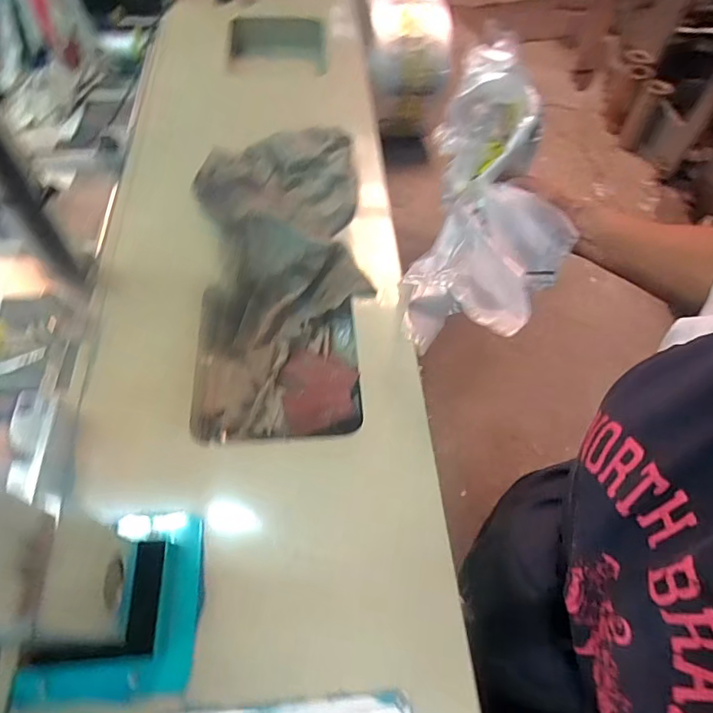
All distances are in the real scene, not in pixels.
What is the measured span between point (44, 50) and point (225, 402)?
0.817 meters

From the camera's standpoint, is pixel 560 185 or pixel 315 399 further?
pixel 560 185

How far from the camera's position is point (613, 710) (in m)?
0.254

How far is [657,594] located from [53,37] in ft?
3.648

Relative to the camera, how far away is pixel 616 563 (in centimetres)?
29.0

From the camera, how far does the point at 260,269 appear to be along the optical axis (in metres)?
0.525

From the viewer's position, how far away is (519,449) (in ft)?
4.828

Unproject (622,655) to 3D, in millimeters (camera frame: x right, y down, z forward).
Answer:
(142, 160, 258)

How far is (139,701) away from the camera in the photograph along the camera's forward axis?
331 mm

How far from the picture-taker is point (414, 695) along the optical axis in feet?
1.106

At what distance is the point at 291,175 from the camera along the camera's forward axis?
0.575m

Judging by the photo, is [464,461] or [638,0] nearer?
[464,461]

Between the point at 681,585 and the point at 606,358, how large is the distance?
54.15 inches

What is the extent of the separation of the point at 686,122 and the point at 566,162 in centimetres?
43.0

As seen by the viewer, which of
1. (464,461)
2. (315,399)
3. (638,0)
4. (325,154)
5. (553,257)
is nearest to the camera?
(315,399)

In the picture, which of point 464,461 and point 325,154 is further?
point 464,461

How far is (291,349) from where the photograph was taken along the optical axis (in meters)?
0.520

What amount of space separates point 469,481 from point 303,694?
1182 mm

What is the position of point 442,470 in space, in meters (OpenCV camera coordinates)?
(0.261, 0.345, 1.461)

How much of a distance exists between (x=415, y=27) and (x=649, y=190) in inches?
42.26

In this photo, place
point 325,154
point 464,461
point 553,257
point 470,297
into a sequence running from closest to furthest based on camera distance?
point 470,297, point 553,257, point 325,154, point 464,461

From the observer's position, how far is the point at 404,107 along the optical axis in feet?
5.986

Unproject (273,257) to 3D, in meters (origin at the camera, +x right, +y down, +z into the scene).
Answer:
(-0.090, -0.108, 0.522)
